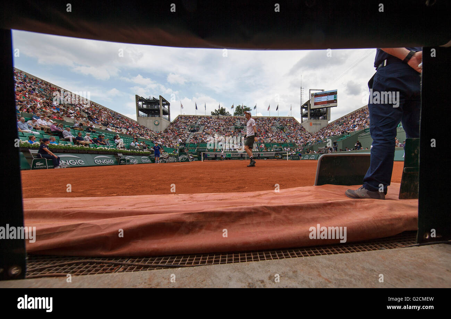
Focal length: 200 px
> What's the as-the-crow-flies distance from the spot at pixel (252, 2) to the navy blue trousers at (391, 119) in cm? A rough figure will do. Tell me briefly.
Just about 116 cm.
> How much greater is the camera distance to the grey sneaker at (364, 194) than to the metal grate at (190, 261) in cm? A rough figure will do. Answer in a sentence.
Depth difference is 49 cm.
> Which one is closer to the lens, the navy blue trousers at (391, 119) or the tarpaulin cover at (210, 221), in this image? Answer in a sentence.
The nearer one is the tarpaulin cover.
> Check: the spot at pixel (252, 2) nearer than 60 cm to camera? Yes or no?
no
> Compute the depth of the spot at pixel (1, 22) in camera coordinates. [cm] A rough figure will do. Answer in a sentence.
I'd estimate 73 cm.
> Determine the distance from the grey sneaker at (364, 194) to the spot at pixel (1, 22). [cm] A rough figure will do. Tell me briefly.
Roughly 201 cm.
> Can you tell how far the spot at pixel (369, 19) is from the camera in cm? A rough figure will do. Tell me briefly.
Around 85 cm.
